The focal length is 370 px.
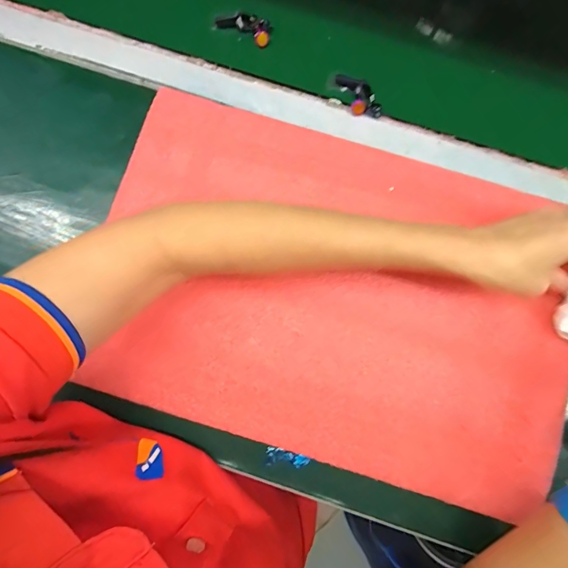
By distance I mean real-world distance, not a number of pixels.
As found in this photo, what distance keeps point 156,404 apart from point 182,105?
26.5 cm

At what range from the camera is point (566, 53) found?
1.299 feet

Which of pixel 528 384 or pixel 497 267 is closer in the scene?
pixel 497 267

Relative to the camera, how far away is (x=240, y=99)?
348 millimetres

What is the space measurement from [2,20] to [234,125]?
262 mm

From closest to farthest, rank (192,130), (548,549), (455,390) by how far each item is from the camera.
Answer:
(548,549) → (455,390) → (192,130)

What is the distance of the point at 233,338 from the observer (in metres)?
0.30

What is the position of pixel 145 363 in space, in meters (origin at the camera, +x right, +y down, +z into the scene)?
(-0.113, 0.065, 0.301)

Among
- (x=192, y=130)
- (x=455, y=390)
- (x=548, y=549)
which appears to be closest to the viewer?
(x=548, y=549)

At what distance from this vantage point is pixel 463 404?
0.977 feet

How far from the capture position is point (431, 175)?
324 mm

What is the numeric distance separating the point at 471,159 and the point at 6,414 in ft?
1.27

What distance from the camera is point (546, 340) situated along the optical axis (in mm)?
308

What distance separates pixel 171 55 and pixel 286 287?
25.2cm

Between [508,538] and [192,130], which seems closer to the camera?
[508,538]

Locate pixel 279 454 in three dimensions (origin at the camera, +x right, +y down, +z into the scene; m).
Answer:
(-0.004, 0.139, 0.300)

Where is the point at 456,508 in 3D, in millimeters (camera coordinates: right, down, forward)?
(135, 176, 289)

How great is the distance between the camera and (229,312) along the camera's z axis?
0.31 metres

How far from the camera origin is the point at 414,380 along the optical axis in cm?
29.9

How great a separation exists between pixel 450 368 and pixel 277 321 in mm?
147

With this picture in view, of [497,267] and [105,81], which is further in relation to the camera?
[105,81]

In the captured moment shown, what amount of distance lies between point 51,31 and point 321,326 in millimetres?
387

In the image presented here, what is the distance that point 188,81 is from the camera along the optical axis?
1.145ft
